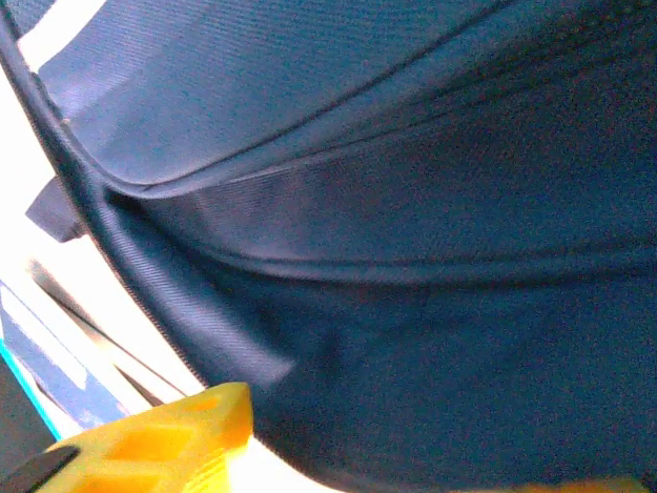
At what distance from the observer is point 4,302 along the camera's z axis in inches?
12.72

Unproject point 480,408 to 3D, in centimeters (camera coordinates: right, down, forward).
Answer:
(2.8, 2.9, 7.4)

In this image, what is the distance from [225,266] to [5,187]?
0.913 ft

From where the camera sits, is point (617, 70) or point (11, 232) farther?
point (11, 232)

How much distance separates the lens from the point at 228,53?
0.308ft

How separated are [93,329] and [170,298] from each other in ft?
0.802

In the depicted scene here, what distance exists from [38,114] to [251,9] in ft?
0.334

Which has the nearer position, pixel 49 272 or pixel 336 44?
pixel 336 44

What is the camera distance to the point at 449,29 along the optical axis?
0.065m

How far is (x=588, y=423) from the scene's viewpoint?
61mm

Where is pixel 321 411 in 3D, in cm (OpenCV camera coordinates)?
(-0.2, 3.8, 9.4)

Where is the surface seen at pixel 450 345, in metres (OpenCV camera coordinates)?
(0.026, 0.021, 0.086)

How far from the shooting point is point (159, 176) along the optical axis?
122 millimetres

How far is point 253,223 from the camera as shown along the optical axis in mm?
119

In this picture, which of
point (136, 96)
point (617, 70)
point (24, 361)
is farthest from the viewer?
point (24, 361)

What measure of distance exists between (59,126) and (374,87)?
11.8 centimetres

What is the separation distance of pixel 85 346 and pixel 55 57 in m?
0.234

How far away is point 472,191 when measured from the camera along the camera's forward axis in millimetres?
83

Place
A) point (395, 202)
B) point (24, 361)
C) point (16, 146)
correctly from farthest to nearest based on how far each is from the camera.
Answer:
point (24, 361) → point (16, 146) → point (395, 202)

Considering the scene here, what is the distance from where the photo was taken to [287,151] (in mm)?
97

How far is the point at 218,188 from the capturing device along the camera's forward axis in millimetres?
121

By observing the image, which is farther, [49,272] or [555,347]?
[49,272]

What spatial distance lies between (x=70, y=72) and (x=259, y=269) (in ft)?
0.284
